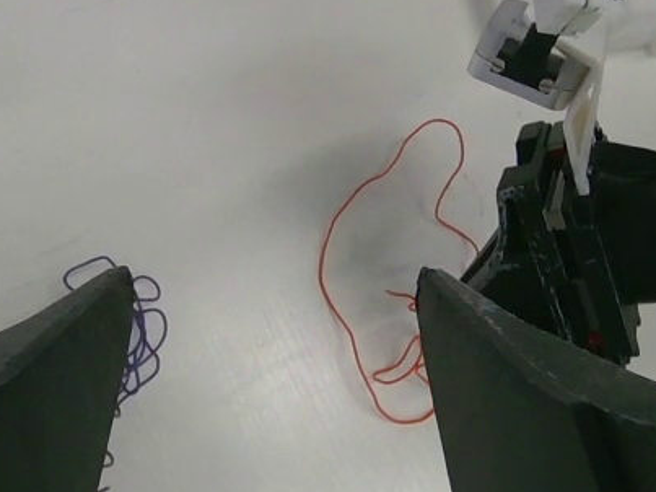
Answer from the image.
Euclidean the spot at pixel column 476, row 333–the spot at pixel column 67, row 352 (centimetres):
7
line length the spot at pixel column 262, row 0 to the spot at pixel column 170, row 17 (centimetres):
7
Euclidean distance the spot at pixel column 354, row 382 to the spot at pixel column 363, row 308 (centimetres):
5
